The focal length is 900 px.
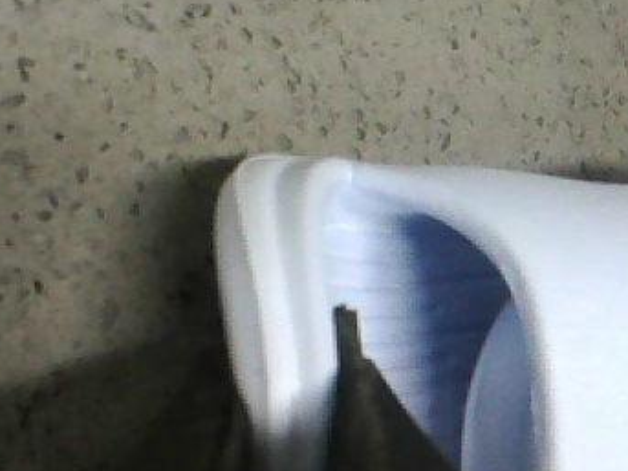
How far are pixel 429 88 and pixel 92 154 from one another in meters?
0.076

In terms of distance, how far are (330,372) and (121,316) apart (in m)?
0.033

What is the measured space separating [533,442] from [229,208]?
0.221 feet

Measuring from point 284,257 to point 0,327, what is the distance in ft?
0.128

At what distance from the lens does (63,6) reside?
0.133m

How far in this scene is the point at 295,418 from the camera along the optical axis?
0.112 m

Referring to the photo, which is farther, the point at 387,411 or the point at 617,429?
the point at 617,429

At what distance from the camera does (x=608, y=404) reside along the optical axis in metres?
0.155

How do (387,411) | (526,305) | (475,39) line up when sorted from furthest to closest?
(475,39), (526,305), (387,411)

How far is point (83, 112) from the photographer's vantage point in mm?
132

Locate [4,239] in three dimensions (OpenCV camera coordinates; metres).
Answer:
(-0.042, 0.000, 0.121)

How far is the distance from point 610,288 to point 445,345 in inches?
1.20

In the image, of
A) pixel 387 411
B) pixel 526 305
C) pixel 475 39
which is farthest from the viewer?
pixel 475 39

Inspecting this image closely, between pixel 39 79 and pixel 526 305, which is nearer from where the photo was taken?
pixel 39 79

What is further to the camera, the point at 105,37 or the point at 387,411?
the point at 105,37

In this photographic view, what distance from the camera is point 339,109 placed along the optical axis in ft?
0.538

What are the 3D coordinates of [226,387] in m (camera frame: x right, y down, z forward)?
(-0.011, 0.019, 0.110)

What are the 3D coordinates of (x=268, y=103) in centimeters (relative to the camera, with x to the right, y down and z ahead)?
(-0.8, -2.3, 15.4)

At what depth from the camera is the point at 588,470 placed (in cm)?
15.4

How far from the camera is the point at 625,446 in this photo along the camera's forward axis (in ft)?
0.517

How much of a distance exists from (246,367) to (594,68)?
141 mm

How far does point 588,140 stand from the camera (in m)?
0.212

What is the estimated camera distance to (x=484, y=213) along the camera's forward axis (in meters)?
0.151
